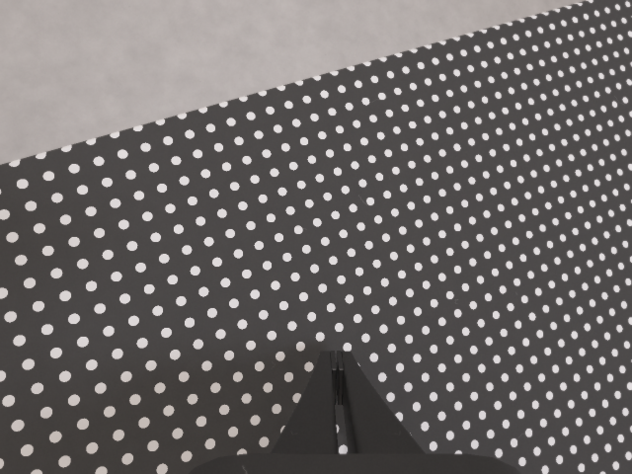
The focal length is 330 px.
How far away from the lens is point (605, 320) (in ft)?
0.68

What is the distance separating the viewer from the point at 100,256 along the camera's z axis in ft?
0.51

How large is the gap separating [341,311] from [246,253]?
58mm

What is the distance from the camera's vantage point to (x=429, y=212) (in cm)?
19.1

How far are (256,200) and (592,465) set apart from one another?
0.24 m

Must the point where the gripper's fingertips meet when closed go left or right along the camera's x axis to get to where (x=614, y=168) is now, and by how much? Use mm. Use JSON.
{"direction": "right", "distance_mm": 193}

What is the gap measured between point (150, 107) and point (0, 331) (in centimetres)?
82.8

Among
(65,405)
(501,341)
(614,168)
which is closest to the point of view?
(65,405)

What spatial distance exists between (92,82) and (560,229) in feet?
3.27

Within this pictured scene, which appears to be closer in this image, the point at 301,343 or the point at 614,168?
the point at 301,343

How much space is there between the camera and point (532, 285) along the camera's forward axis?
199mm

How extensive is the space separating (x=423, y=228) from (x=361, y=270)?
44 millimetres

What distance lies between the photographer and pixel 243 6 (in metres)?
0.92

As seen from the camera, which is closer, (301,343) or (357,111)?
(301,343)

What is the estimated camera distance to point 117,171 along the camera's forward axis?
0.16m

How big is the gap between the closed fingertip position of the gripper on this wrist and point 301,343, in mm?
21

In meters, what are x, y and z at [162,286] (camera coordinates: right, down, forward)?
(-0.073, 0.024, 0.158)

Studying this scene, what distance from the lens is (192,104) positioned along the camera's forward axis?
853 millimetres

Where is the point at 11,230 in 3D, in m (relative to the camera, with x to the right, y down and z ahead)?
(-0.136, -0.003, 0.148)

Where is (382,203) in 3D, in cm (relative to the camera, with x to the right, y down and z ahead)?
(3.7, -1.9, 18.6)

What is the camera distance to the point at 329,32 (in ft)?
3.15

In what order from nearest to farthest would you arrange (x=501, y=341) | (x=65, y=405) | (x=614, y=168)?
(x=65, y=405), (x=501, y=341), (x=614, y=168)

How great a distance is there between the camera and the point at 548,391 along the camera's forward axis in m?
0.19

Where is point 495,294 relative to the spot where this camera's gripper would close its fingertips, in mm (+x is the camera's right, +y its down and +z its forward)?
(95, -27, 38)

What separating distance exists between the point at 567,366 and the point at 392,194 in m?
0.15
